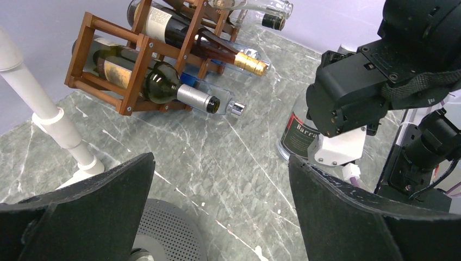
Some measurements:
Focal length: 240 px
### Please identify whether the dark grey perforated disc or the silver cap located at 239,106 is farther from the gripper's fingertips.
The silver cap.

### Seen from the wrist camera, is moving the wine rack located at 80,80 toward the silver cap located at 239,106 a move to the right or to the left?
Right.

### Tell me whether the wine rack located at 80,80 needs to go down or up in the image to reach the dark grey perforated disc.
Down.

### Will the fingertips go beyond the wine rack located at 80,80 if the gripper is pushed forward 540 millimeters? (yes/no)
Yes.

